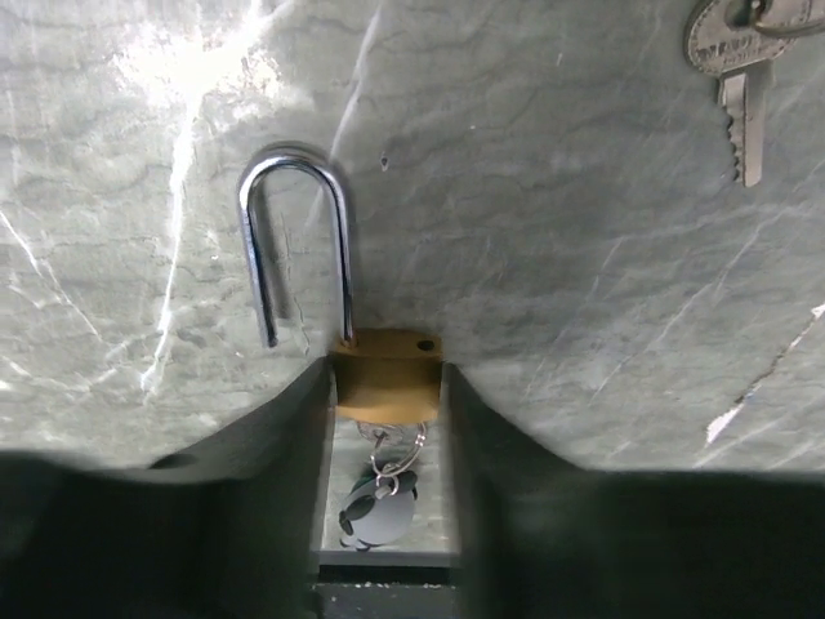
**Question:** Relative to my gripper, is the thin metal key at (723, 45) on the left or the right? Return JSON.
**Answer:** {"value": "right"}

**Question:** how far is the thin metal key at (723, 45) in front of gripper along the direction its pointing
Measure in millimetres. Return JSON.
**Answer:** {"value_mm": 18}

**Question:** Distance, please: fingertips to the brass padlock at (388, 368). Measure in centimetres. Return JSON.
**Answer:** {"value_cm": 1.1}

